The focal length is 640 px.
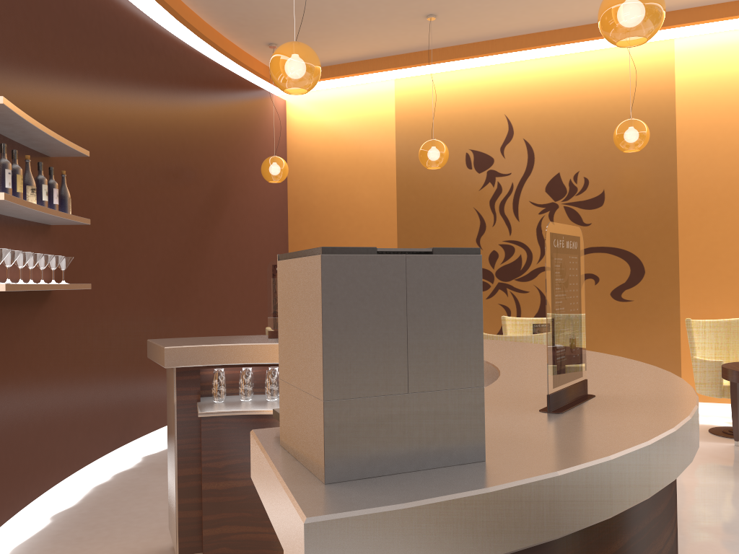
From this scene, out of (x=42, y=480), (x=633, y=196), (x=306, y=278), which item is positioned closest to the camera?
(x=306, y=278)

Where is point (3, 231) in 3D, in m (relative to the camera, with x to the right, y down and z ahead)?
(-2.03, -0.25, 3.56)

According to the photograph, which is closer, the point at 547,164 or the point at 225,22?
the point at 225,22

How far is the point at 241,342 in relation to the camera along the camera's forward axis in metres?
3.19

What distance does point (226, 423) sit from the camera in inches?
114

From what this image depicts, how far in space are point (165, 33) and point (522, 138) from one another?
392 cm

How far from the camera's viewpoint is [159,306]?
5.81 metres

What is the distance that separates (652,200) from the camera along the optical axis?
674cm

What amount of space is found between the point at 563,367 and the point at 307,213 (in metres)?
7.03

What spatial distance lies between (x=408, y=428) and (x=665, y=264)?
6494 mm

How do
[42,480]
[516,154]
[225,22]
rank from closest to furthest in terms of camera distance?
1. [42,480]
2. [225,22]
3. [516,154]

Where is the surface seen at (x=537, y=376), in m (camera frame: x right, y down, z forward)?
(0.50, 0.30, 1.89)

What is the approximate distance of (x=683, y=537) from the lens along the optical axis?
11.2 feet

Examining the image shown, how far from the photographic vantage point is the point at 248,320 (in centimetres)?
746

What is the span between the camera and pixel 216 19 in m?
6.28

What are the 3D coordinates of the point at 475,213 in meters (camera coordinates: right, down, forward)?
(1.24, -0.74, 7.45)

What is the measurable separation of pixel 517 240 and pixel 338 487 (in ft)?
21.8

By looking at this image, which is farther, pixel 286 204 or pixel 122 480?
pixel 286 204

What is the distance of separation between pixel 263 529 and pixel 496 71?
6.00 metres

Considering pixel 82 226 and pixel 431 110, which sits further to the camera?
pixel 431 110

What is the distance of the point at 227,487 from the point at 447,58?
5.64 metres

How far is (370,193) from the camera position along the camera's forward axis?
26.1 ft

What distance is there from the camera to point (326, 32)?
21.8ft
